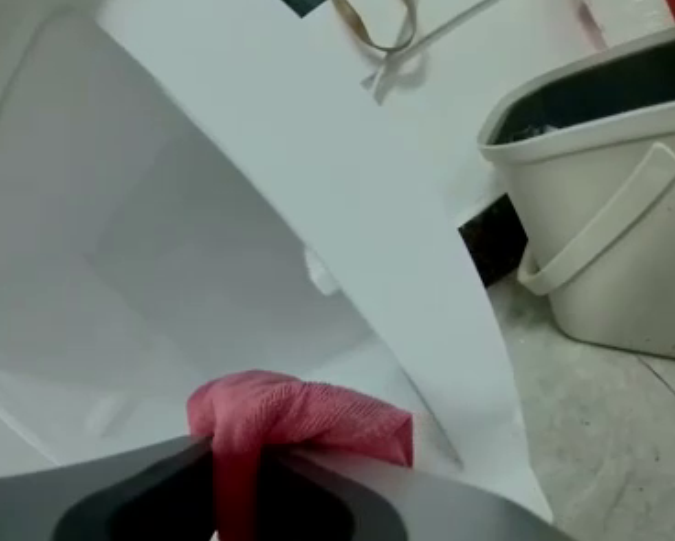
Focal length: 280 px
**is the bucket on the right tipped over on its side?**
no, it's upright

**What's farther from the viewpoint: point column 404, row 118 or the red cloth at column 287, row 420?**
Point column 404, row 118.

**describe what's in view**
A gripper holds a folded reddish cloth by a large smooth white surface, with a pale handled bucket on a light floor to the right.

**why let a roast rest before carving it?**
Resting lets the juices settle back into the meat so less runs out when you cut it.

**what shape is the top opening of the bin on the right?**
rectangular with rounded corners

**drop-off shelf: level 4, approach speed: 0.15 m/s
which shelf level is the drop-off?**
level 4

